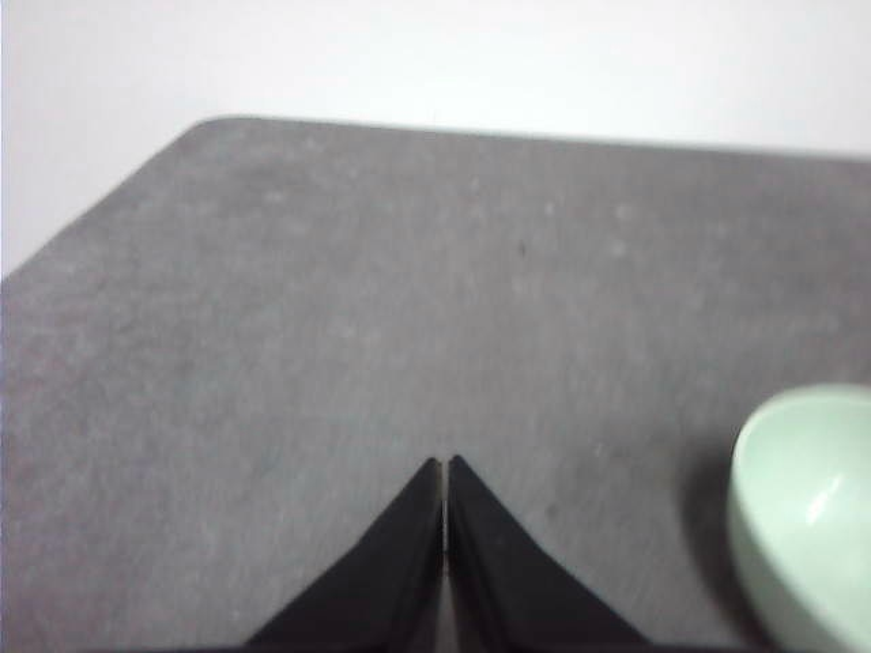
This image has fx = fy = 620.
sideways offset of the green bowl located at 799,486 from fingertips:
Right: 15.4 cm.
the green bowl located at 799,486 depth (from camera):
27.3 cm.
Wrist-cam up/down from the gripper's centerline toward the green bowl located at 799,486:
Down.
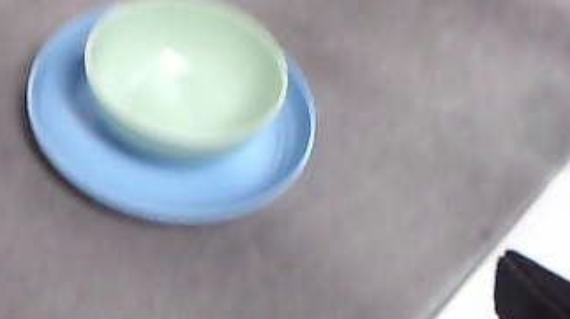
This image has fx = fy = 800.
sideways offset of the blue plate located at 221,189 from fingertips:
Right: 1.2 cm.
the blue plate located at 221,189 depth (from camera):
52.7 cm.
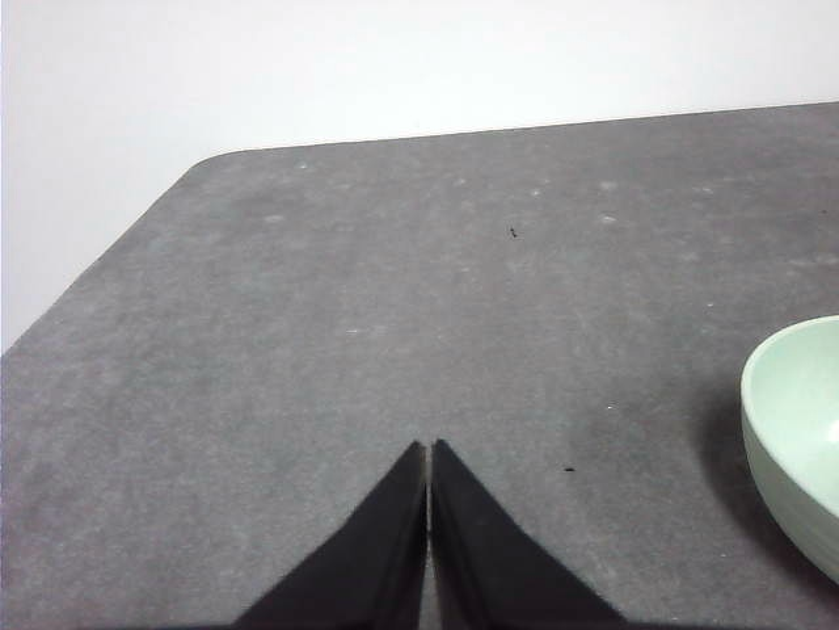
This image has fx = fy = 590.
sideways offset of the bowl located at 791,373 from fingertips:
Right: 15.1 cm.
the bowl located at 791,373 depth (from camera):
25.2 cm.
